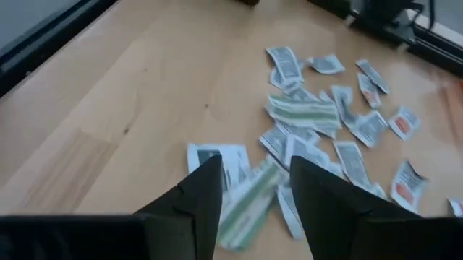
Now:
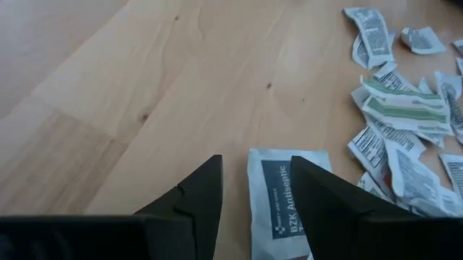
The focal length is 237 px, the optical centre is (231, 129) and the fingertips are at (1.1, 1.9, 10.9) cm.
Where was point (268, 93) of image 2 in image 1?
[206, 110]
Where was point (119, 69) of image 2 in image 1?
[111, 103]
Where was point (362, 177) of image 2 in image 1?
[266, 157]
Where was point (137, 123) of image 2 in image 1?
[122, 135]
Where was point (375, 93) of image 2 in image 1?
[281, 104]
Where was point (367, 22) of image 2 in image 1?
[280, 56]
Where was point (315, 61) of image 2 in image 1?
[240, 87]
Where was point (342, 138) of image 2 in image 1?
[256, 134]
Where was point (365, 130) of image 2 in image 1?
[273, 128]
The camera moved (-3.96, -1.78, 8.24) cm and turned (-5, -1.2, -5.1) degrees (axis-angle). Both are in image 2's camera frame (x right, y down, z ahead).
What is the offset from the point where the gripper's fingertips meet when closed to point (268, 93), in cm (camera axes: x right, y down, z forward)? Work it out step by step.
Match in image 1: (206, 110)
Lens distortion: small
Without the rotation = (206, 110) rotated by (5, 1.2, 5.1) degrees = (213, 87)
Parallax in x = 213 − 268 = -55 px
Pixels from centre = 213 − 231 = -18 px
Depth = (focal length × move right − pixels from centre × move ahead) ÷ parallax = (237 × (-3.96) − (-18) × 8.24) ÷ (-55) = (-938.52 − (-148.32)) ÷ (-55) = -790.2 ÷ (-55) = 14.4 cm
Right of the camera = (x − centre x) × depth ÷ focal length = (268 − 231) × 14.4 ÷ 237 = 2.2 cm
Down from the camera = (y − centre y) × depth ÷ focal length = (93 − 129) × 14.4 ÷ 237 = -2.2 cm
From the fingertips = (right, down, depth) − fingertips = (2.2, -2.2, 14.4) − (1.1, 1.9, 10.9) = (1.1, -4.1, 3.5) cm
Between the fingers? no
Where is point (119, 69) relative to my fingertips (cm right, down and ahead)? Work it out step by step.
Match in image 1: (111, 103)
Lens distortion: small
Without the rotation = (111, 103) rotated by (5, 1.2, 5.1) degrees = (119, 72)
Parallax in y = 72 − 69 = 3 px, too small to triangulate
Depth by eye ≈ 11.5 cm
Right of the camera = (x − centre x) × depth ÷ focal length = (119 − 231) × 11.5 ÷ 237 = -5.4 cm
Down from the camera = (y − centre y) × depth ÷ focal length = (69 − 129) × 11.5 ÷ 237 = -2.9 cm
From the fingertips = (right, down, depth) − fingertips = (-5.4, -2.9, 11.5) − (1.1, 1.9, 10.9) = (-6.5, -4.8, 0.6) cm
Between the fingers? no
